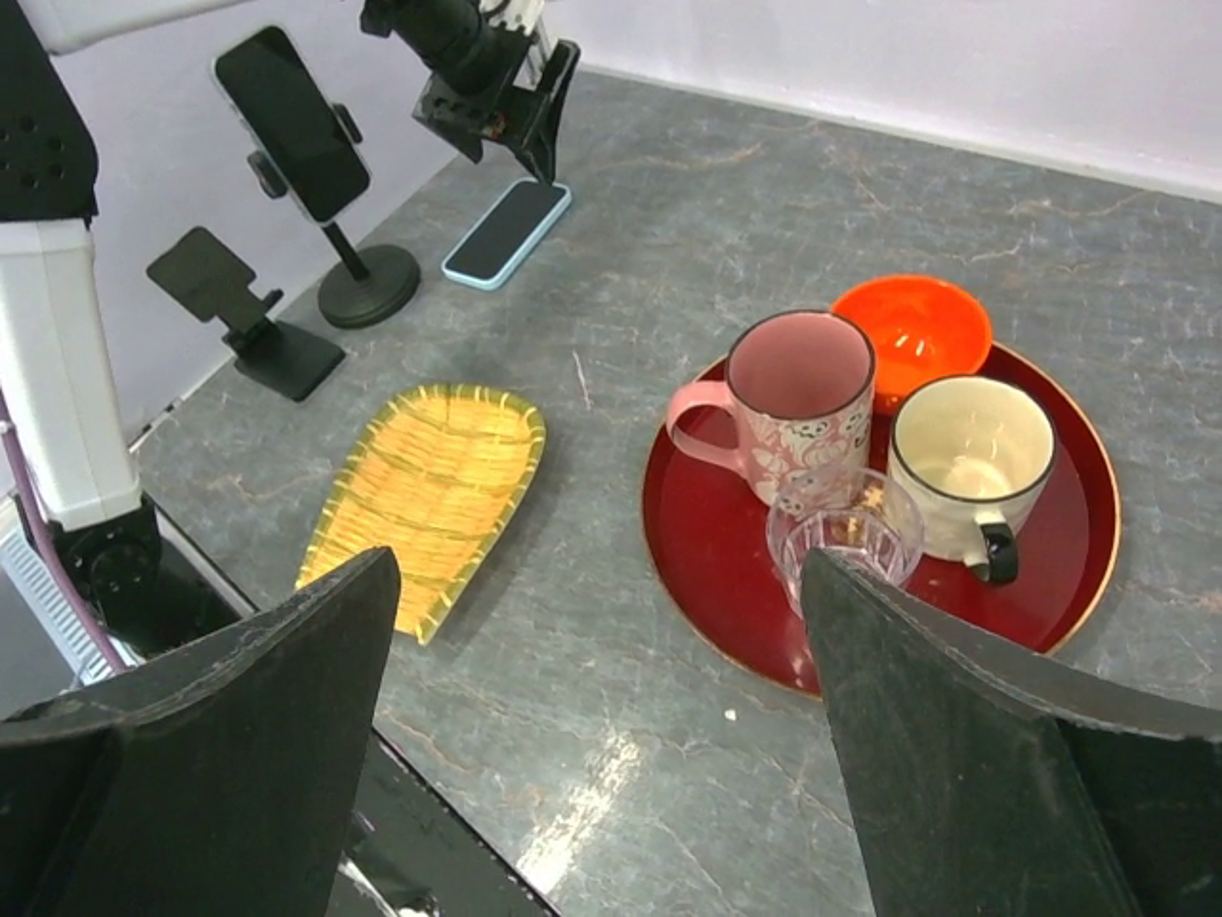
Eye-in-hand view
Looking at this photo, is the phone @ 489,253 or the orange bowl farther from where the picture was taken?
The phone
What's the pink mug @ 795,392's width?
Around 128mm
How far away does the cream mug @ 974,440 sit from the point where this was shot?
Around 468mm
